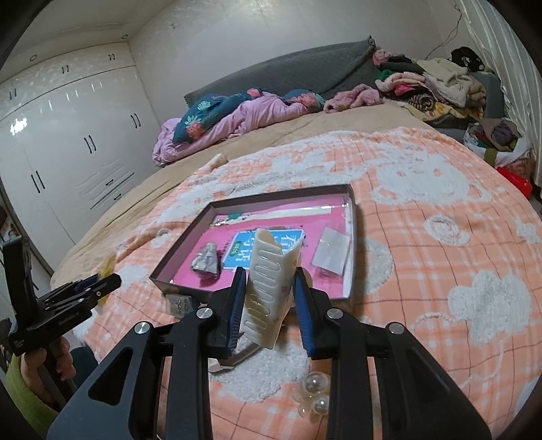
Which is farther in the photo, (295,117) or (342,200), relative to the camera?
(295,117)

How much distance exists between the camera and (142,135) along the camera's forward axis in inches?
88.98

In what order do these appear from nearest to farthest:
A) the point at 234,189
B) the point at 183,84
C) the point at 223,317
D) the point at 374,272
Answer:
the point at 223,317, the point at 374,272, the point at 234,189, the point at 183,84

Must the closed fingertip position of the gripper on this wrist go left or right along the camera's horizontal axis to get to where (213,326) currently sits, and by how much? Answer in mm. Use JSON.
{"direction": "left", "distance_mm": 22}

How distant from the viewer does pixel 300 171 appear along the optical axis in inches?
20.99

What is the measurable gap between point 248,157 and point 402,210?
2.126ft

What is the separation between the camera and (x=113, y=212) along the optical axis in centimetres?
103.0

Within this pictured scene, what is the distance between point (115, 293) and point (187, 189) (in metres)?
0.47

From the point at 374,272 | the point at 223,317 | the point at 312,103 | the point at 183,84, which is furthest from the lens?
the point at 183,84

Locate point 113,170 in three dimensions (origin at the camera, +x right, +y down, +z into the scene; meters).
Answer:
(-1.834, -0.615, 1.898)

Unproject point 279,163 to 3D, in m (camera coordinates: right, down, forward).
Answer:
(0.032, -0.183, 0.632)

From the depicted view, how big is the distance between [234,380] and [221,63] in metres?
2.65

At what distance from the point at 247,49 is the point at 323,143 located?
1.94m

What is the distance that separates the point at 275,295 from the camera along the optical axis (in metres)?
0.12

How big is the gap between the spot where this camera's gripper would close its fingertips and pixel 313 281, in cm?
13.3

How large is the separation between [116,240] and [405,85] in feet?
6.24

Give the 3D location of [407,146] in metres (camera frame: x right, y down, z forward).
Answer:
(0.396, -0.218, 0.471)

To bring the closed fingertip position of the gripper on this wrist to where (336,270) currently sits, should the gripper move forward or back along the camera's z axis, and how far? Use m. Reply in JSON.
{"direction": "forward", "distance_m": 0.107}

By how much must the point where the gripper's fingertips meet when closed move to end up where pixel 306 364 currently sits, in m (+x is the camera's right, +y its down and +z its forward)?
(0.036, 0.105, 0.041)

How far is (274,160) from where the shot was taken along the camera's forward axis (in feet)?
2.21

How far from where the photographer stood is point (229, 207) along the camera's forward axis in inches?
17.60

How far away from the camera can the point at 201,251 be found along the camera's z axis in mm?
318

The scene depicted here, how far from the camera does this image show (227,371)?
0.605 feet

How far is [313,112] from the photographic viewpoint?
1.36 meters

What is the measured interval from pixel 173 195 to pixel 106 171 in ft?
6.27

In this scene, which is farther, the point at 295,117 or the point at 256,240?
the point at 295,117

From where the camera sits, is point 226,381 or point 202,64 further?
point 202,64
